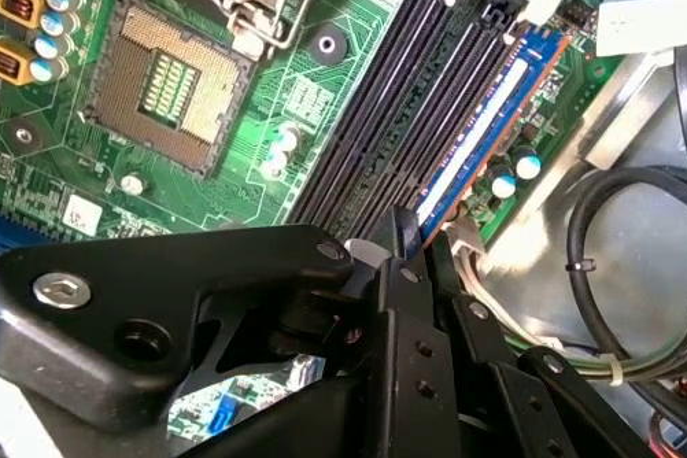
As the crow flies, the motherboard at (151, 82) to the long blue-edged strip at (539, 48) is 11.7 cm.
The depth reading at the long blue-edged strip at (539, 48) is 14.1 cm.
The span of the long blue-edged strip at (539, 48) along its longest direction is 6.3 cm.
